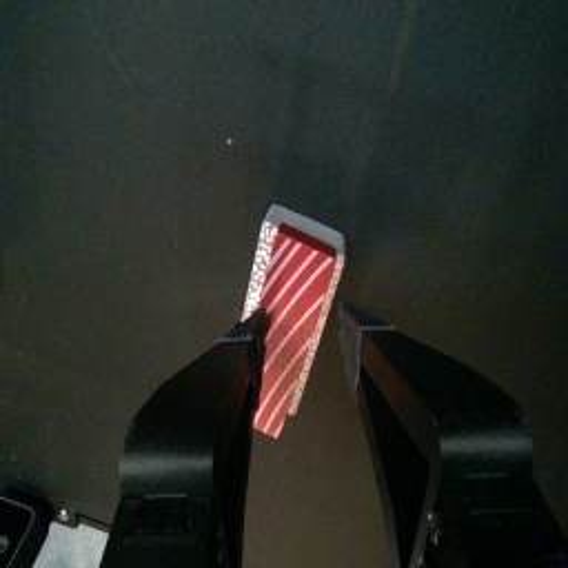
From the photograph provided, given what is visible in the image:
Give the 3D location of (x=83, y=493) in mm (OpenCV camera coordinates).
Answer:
(-167, 131, 288)

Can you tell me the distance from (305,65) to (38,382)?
0.808 feet

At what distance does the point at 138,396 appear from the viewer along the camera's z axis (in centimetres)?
23.7

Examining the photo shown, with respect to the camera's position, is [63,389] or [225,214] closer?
[225,214]

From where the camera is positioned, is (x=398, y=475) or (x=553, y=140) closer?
(x=398, y=475)

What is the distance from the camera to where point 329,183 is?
0.540ft

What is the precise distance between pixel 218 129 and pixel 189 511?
0.131 meters

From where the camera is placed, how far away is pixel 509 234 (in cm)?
15.8

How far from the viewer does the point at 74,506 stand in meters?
0.297

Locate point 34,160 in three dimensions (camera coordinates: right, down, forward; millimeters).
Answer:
(-136, -51, 189)

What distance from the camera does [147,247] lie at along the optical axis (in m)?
0.195

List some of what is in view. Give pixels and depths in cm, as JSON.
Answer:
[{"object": "striped pink sushi", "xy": [291, 325], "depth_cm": 15.4}]

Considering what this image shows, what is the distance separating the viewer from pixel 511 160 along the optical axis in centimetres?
14.8

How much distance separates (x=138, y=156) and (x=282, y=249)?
89mm

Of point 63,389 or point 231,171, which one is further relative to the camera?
point 63,389

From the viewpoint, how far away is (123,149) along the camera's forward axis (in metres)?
0.177

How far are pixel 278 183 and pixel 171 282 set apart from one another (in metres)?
0.078

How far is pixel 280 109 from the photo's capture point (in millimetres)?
157
